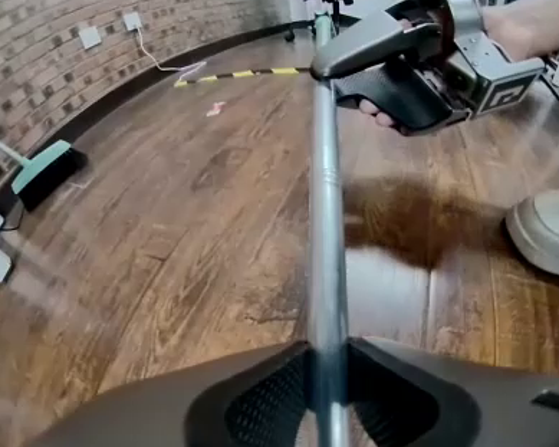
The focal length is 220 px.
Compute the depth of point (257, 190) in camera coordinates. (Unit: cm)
28.1
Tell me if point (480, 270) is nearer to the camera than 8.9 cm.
nope
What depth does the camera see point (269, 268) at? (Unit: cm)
20.6
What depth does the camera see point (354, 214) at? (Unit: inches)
8.9
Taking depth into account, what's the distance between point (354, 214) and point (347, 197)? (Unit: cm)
2.8
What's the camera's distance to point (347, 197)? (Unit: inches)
9.6
